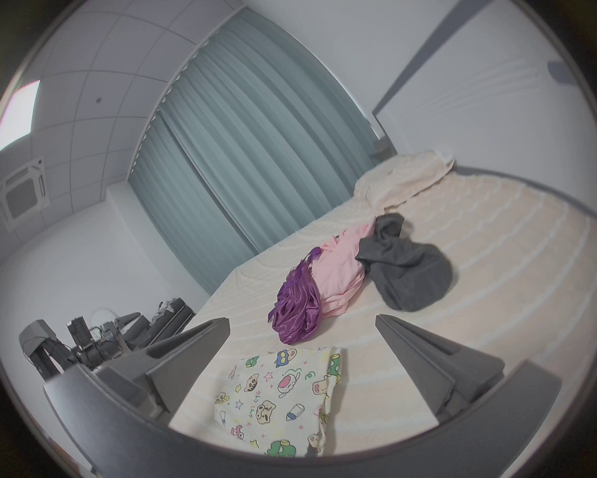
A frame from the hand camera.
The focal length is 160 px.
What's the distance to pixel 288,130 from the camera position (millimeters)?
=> 1318 millimeters or so.
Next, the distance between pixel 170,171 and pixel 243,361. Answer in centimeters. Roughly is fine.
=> Around 244 centimeters, point to point.
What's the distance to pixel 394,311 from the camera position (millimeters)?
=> Pixel 394,311 sits about 276 millimeters away.
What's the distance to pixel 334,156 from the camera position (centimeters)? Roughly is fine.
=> Roughly 138 centimeters from the viewpoint.
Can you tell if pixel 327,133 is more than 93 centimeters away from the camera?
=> Yes.
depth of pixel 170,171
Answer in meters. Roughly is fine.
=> Roughly 1.73 meters from the viewpoint.
